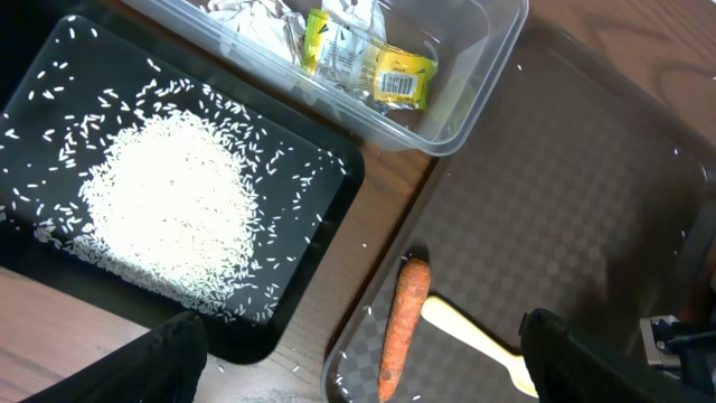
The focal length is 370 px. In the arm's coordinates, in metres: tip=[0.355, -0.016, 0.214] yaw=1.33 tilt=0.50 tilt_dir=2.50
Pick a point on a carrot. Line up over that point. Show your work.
Carrot: at (414, 280)
Where the gripper would land: (305, 241)
Error right in the picture ≈ 0.088 m
Error up in the picture ≈ -0.031 m
Picture right, in the arm's axes = (cos(yaw), sin(yaw)) = (cos(1.33), sin(1.33)) = (0.238, 0.971)
Picture up, in the arm's axes = (-sin(yaw), cos(yaw)) = (-0.971, 0.238)
Move = error right × picture right + error up × picture up = 0.088 × (0.238, 0.971) + (-0.031) × (-0.971, 0.238) = (0.051, 0.078) m
Goal = tip + move = (0.355, -0.016) + (0.051, 0.078) = (0.406, 0.062) m
Distance to move = √(0.051² + 0.078²) = 0.093 m
Lined up before moving (within 0.02 m)? 0.093 ≥ 0.02, so no
